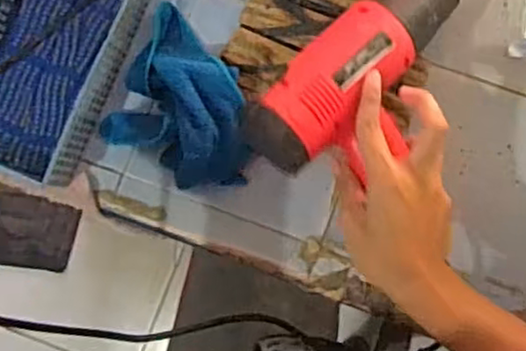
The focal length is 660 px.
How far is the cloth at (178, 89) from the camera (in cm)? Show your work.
Opposite edges: (175, 5), (108, 144)
Real span ≈ 14.3 cm
Span in pixels = √((175 − 108)² + (144 − 5)²) = 154 px
Depth = focal length × real span ÷ span in pixels = 660 × 14.3 ÷ 154 = 61.3 cm
